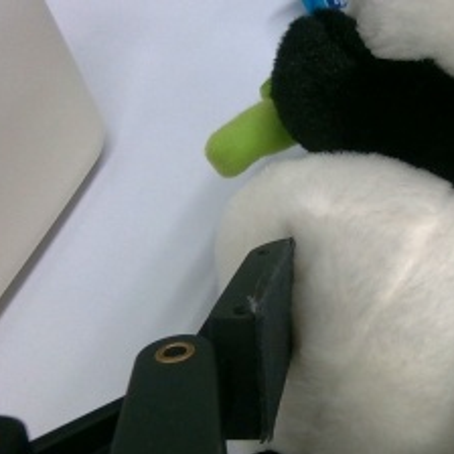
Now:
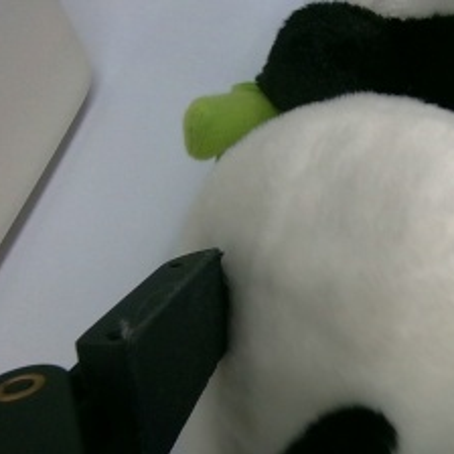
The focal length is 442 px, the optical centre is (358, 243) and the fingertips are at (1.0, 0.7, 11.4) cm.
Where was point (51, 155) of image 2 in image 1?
[59, 212]
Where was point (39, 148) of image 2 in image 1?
[47, 207]
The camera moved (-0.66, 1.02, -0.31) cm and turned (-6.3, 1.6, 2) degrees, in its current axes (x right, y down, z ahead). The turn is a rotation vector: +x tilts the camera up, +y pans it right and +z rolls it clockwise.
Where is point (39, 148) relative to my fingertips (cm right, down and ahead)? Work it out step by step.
Match in image 1: (47, 207)
Lens distortion: small
With the camera's turn undone = (47, 207) rotated by (6.3, -1.6, -2) degrees = (22, 168)
Parallax in y = 168 − 148 = 20 px
Pixels from centre = 168 − 243 = -75 px
Depth = (focal length × move down − pixels from centre × move ahead) / parallax = (442 × 1.02 − (-75) × (-0.31)) / 20 = (450.84 − 23.25) / 20 = 427.59 / 20 = 21.4 cm
Right of the camera ≈ -15.7 cm
Down from the camera ≈ -4.7 cm
From the fingertips = (right, down, depth) − fingertips = (-15.7, -4.7, 21.4) − (1.0, 0.7, 11.4) = (-16.7, -5.4, 10.0) cm
Between the fingers? no
